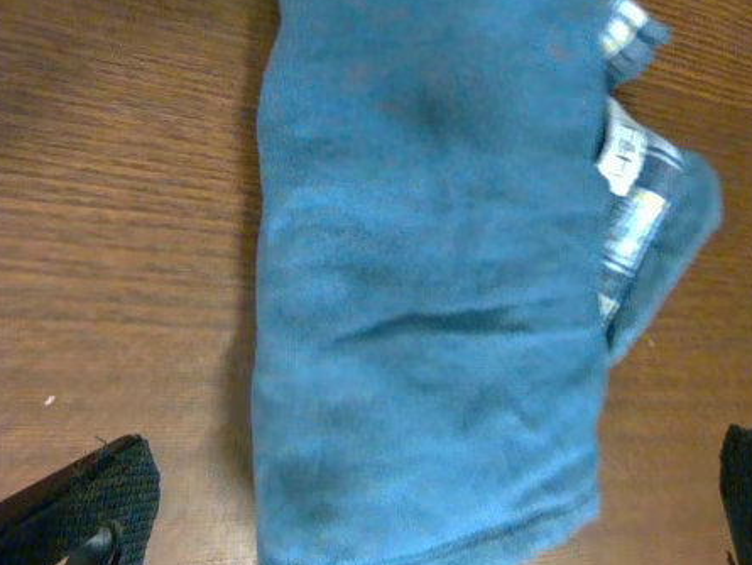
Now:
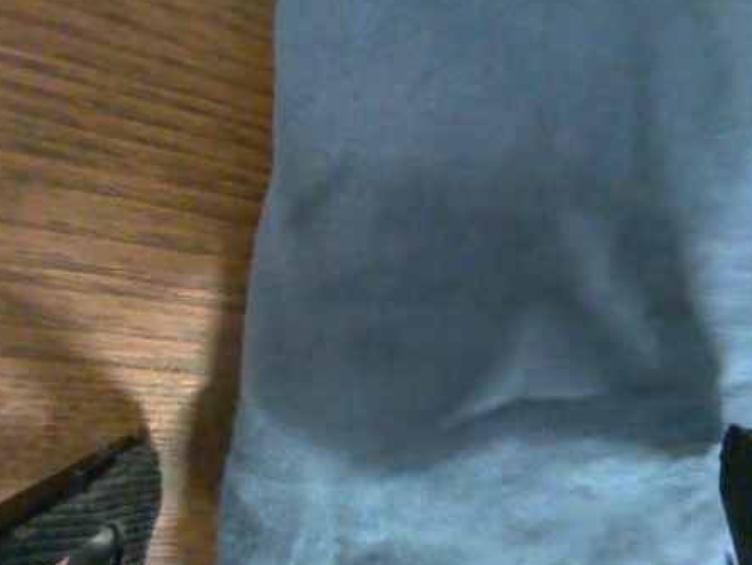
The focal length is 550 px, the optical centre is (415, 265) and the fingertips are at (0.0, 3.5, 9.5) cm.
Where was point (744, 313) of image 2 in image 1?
[539, 256]
